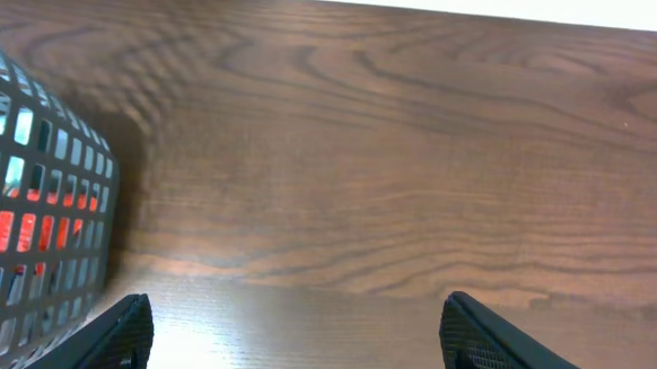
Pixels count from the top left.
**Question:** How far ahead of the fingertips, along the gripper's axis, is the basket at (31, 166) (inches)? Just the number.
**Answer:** 6.3

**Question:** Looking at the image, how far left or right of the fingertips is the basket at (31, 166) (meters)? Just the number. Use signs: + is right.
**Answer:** -0.185

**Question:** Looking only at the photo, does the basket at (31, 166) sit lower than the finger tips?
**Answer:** no

